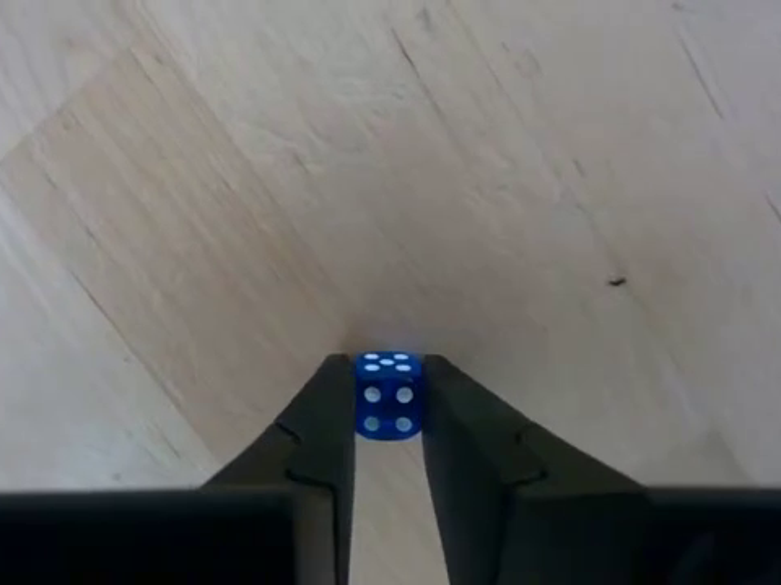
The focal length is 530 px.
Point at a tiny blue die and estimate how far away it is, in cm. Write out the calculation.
Location: (388, 395)
Opposite edges: (390, 351), (390, 439)
Size in the image = 439 - 351 = 88 px
Physical size ≈ 1.7 cm
Depth = focal length · physical size / size in the image = 530 · 1.7 / 88 = 10.2 cm
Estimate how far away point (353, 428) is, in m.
0.08
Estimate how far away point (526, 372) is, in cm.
10.6
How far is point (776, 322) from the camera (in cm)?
9.9
